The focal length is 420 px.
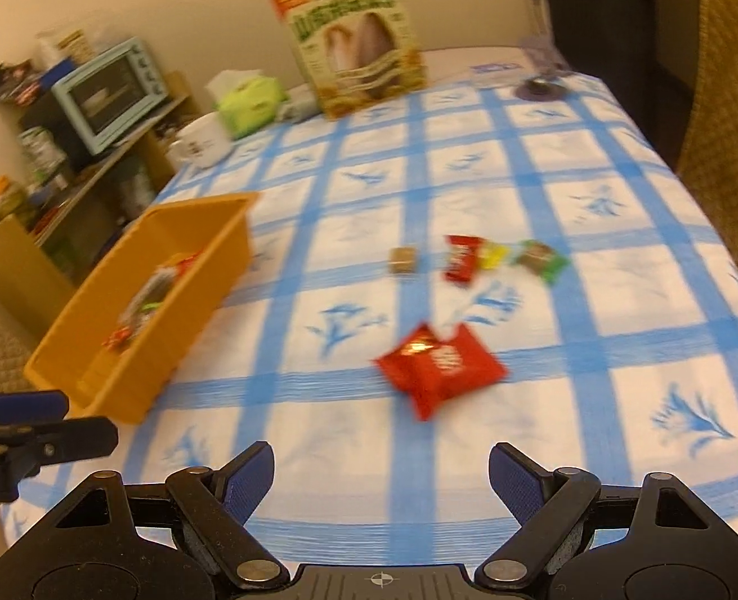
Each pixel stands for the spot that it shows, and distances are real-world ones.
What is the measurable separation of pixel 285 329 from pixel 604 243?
27.9 centimetres

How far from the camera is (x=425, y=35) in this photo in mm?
1131

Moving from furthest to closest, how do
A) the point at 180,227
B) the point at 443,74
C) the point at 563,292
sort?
the point at 443,74 → the point at 180,227 → the point at 563,292

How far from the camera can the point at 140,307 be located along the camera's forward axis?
417 millimetres

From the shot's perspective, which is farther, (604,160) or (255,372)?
(604,160)

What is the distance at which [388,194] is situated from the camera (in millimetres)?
447

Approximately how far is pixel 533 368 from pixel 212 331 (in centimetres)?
28.3

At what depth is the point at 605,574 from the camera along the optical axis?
0.046 m

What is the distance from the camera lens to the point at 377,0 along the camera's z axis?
54.2 cm

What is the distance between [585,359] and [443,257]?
0.493ft

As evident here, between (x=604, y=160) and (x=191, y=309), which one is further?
(x=604, y=160)

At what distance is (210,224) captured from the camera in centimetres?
45.0

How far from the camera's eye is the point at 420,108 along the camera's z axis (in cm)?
60.3

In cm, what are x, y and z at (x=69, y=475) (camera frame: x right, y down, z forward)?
(-30.1, 16.3, 31.2)

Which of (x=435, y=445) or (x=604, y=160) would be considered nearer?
(x=435, y=445)

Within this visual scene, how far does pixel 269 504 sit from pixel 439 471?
11.2 centimetres

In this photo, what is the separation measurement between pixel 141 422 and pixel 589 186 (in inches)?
18.89

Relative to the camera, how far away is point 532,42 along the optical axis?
1.622 ft

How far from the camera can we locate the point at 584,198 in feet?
1.171

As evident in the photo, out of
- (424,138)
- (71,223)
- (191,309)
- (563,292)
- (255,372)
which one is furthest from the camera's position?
(71,223)

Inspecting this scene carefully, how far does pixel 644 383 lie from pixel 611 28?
0.985 metres

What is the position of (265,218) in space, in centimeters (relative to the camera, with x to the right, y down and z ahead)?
(-12.5, -10.0, 49.5)

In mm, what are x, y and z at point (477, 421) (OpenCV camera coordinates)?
(66, 73, 243)
